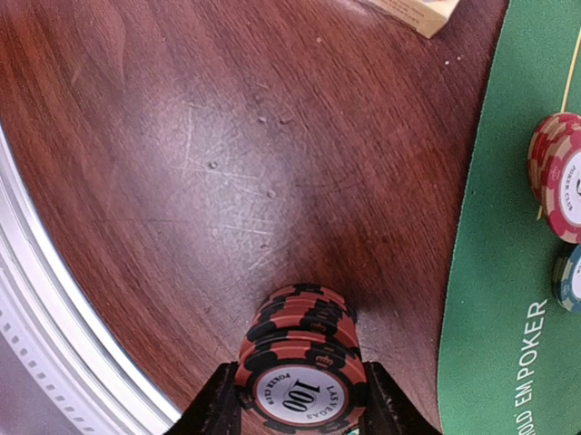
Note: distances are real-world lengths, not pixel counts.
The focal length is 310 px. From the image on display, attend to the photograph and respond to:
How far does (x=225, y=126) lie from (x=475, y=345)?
13.3cm

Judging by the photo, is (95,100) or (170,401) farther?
(170,401)

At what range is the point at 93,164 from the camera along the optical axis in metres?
0.11

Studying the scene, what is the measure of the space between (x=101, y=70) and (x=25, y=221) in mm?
94

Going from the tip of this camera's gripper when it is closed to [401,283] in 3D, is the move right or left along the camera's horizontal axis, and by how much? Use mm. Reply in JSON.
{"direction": "right", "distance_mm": 38}

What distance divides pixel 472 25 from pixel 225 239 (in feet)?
0.40

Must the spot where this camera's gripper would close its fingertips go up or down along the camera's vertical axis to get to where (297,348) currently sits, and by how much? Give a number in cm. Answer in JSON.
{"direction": "up", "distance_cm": 1.9}

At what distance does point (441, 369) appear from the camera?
4.44 inches

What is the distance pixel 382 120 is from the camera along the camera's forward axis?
95 millimetres

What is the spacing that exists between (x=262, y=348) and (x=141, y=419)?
143mm

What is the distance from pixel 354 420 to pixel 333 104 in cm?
10.1

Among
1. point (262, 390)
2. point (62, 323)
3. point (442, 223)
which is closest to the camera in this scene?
point (262, 390)

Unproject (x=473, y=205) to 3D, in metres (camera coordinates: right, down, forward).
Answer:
(0.063, -0.004, 0.096)

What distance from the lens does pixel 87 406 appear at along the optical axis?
15.0cm

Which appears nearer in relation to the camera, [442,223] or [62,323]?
[442,223]

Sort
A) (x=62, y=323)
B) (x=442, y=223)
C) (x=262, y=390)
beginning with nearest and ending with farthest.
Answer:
1. (x=262, y=390)
2. (x=442, y=223)
3. (x=62, y=323)

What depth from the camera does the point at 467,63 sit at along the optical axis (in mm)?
87

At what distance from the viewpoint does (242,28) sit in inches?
3.65

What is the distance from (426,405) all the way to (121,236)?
0.16 metres

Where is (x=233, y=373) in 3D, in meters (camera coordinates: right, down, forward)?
(-0.018, 0.047, 0.082)

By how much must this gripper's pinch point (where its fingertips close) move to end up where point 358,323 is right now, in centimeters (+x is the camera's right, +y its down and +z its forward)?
(2.3, -1.2, 2.1)

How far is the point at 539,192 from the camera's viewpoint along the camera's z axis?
0.08 m

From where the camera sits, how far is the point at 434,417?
4.82 inches

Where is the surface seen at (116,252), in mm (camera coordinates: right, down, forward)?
(-78, 16, 119)

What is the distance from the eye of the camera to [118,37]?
0.10m

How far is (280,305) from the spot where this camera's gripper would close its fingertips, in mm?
26
